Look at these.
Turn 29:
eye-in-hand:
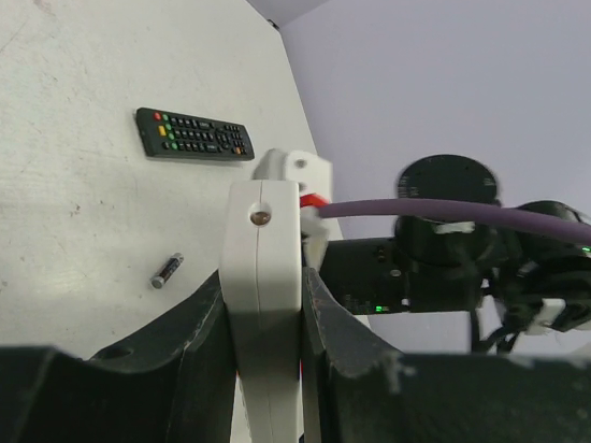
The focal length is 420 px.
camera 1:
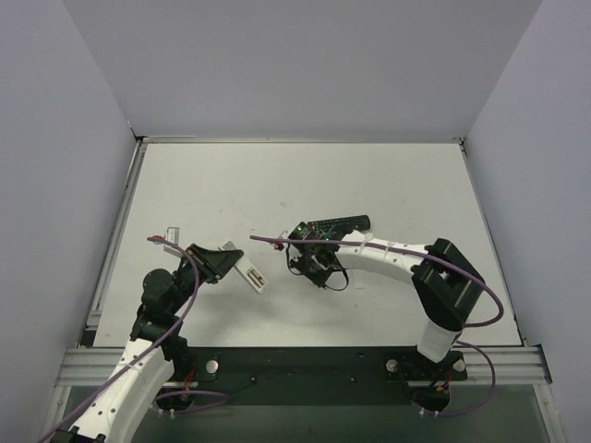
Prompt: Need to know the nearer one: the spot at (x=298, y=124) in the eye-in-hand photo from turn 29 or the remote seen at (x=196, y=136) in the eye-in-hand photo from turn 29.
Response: The remote seen at (x=196, y=136) in the eye-in-hand photo from turn 29.

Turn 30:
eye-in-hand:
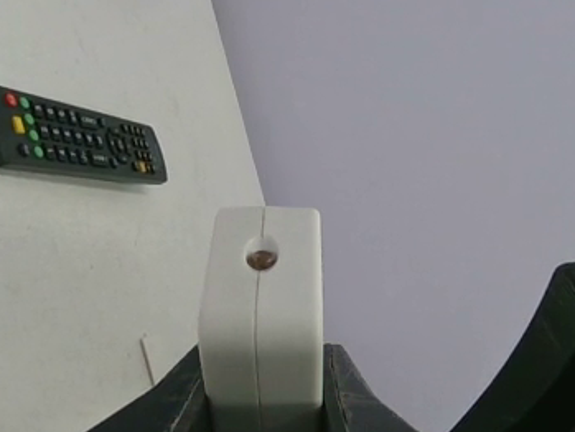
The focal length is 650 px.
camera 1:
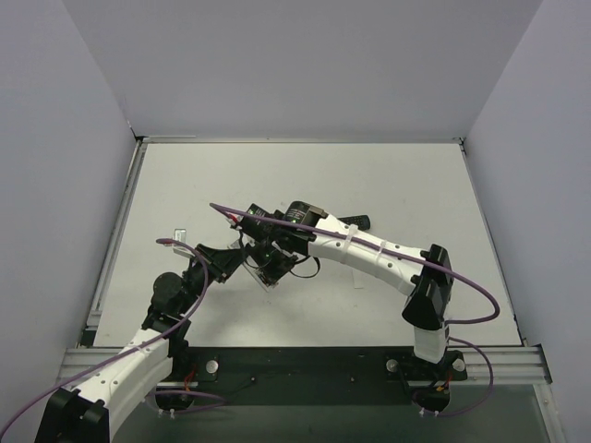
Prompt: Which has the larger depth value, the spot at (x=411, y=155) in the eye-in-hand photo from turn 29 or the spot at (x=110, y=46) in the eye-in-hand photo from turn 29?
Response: The spot at (x=411, y=155) in the eye-in-hand photo from turn 29.

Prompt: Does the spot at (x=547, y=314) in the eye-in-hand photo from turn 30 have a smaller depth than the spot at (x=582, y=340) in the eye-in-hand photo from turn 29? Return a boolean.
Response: True

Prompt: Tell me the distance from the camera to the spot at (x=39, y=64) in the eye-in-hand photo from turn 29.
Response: 309 mm.

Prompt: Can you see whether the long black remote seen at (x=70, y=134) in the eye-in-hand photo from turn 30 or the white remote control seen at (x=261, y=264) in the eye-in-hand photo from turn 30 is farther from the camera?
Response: The long black remote.

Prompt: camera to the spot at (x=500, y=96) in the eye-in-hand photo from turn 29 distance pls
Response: 790 mm.

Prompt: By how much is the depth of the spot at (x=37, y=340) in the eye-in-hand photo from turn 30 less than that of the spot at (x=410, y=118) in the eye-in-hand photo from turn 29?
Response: 508 mm.

